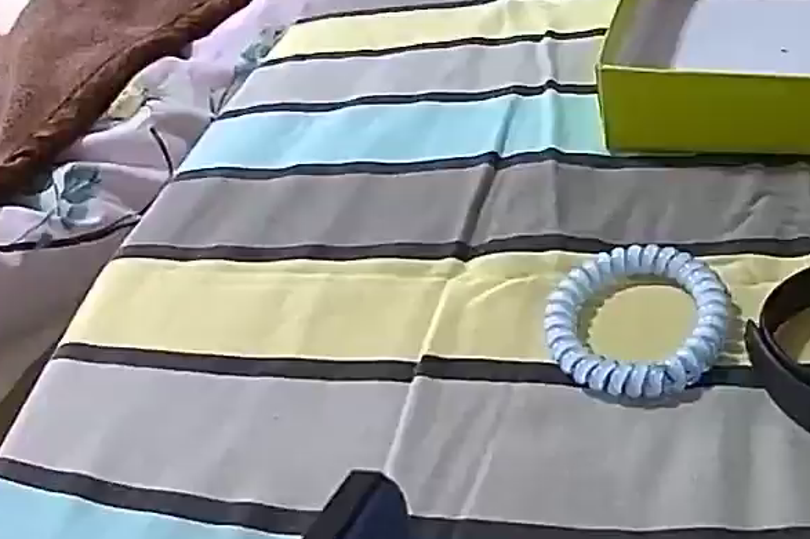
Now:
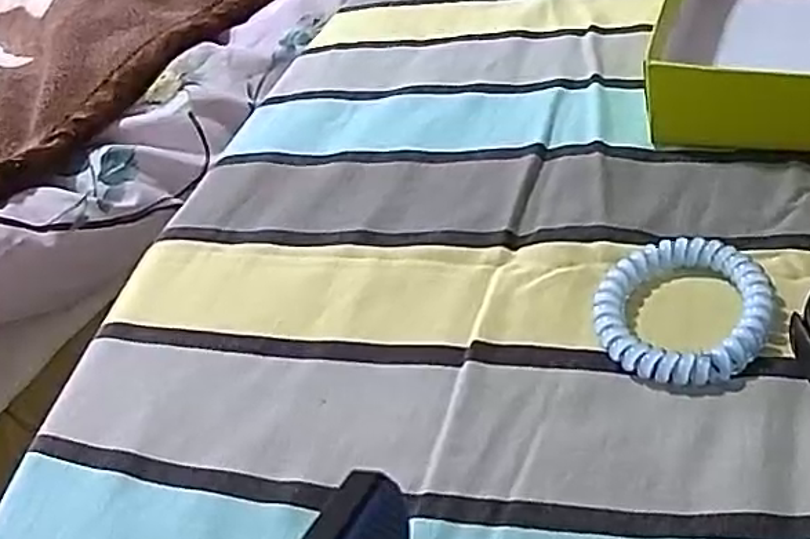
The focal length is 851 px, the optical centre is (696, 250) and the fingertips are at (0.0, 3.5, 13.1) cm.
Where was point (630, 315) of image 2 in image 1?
[583, 326]
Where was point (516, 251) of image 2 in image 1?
[469, 262]
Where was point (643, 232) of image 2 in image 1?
[597, 240]
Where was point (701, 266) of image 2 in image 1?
[655, 274]
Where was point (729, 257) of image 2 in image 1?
[683, 264]
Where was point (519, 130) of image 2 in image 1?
[474, 138]
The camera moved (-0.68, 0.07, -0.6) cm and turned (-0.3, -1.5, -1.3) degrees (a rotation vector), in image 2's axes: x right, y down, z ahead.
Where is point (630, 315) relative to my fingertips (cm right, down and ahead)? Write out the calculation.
Same point in image 1: (583, 326)
Lens distortion: small
Corrected for the turn = (583, 326) rotated by (0.3, 1.5, 1.3) degrees = (604, 319)
Disparity in x = 604 - 630 = -26 px
Pixels from centre = 604 - 696 = -92 px
Depth = (focal length * move right - pixels from centre * move ahead) / disparity = (851 * (-0.68) - (-92) * (-0.6)) / (-26) = (-578.68 - 55.2) / (-26) = -633.88 / (-26) = 24.4 cm
Right of the camera = (x - centre x) * depth / focal length = (630 - 696) * 24.4 / 851 = -1.9 cm
Down from the camera = (y - centre y) * depth / focal length = (315 - 250) * 24.4 / 851 = 1.9 cm
Offset = (right, down, depth) - fingertips = (-1.9, 1.9, 24.4) - (0.0, 3.5, 13.1) = (-1.9, -1.6, 11.3) cm
If I closed now, would that point be between the fingertips? no
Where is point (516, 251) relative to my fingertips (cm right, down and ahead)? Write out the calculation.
Same point in image 1: (469, 262)
Lens distortion: too large to triangulate
Depth ≈ 27.4 cm
Right of the camera = (x - centre x) * depth / focal length = (516 - 696) * 27.4 / 851 = -5.8 cm
Down from the camera = (y - centre y) * depth / focal length = (251 - 250) * 27.4 / 851 = 0.0 cm
Offset = (right, down, depth) - fingertips = (-5.8, 0.0, 27.4) - (0.0, 3.5, 13.1) = (-5.8, -3.5, 14.3) cm
If I closed now, would that point be between the fingertips? no
